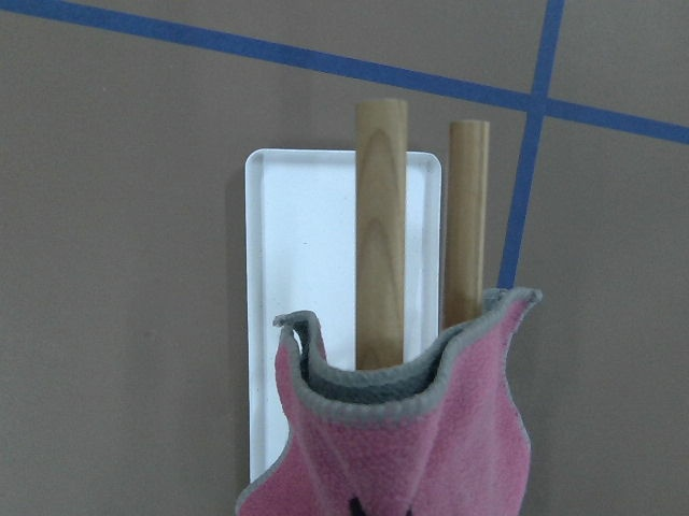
[INFO] depth to the surface at (104, 418): 269 mm
[INFO] front-most of the surface at (617, 500), the surface at (396, 405): the surface at (396, 405)
[INFO] range the surface at (396, 405) to the surface at (104, 172): 222 mm
[INFO] the surface at (10, 81) camera distance: 247 mm
[INFO] the surface at (104, 172) depth estimate: 257 mm
[INFO] the surface at (618, 228) to the surface at (10, 81) dist: 341 mm
[INFO] 3D distance between the surface at (104, 418) and the surface at (76, 185): 125 mm
